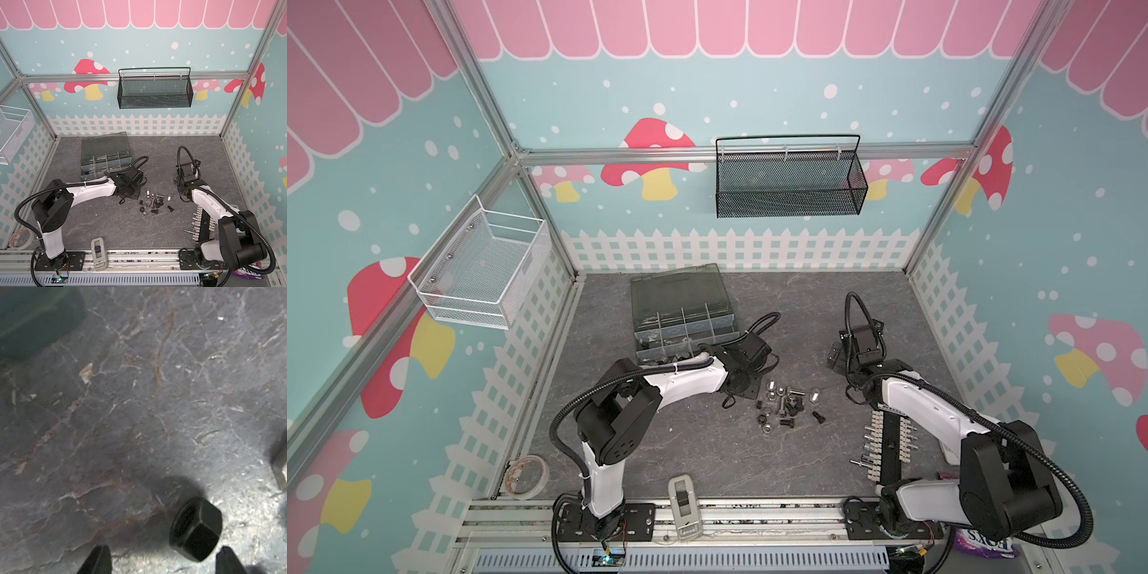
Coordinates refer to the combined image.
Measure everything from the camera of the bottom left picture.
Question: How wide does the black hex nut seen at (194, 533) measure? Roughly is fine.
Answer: about 2 centimetres

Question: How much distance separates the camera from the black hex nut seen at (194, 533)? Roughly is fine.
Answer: about 10 centimetres

